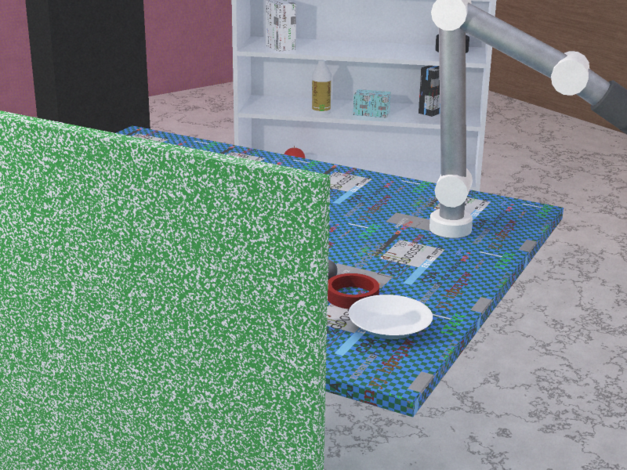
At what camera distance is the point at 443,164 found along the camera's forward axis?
6.608 feet

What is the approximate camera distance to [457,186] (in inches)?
78.88

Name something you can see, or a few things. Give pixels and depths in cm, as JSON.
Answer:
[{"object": "plate", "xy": [390, 316], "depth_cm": 173.7}]

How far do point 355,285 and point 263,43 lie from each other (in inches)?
73.91

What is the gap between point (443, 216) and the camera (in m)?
2.054

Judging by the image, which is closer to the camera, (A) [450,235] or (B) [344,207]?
(A) [450,235]

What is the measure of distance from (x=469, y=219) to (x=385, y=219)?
18.5 centimetres

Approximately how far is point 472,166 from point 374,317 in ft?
6.744

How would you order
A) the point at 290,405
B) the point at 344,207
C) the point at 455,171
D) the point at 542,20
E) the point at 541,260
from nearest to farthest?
1. the point at 290,405
2. the point at 455,171
3. the point at 344,207
4. the point at 541,260
5. the point at 542,20

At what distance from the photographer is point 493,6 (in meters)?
3.244

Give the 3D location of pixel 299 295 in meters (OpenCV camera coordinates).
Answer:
(-0.015, 0.066, 1.096)

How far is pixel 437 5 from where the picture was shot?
1875 millimetres

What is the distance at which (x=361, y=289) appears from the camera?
6.025ft

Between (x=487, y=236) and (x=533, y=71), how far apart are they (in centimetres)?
332.7

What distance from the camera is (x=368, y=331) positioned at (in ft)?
5.446

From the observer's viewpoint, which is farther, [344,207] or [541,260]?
[541,260]

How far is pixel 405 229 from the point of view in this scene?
2089 mm

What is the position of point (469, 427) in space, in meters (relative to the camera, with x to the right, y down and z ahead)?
(0.402, 0.494, 2.589)
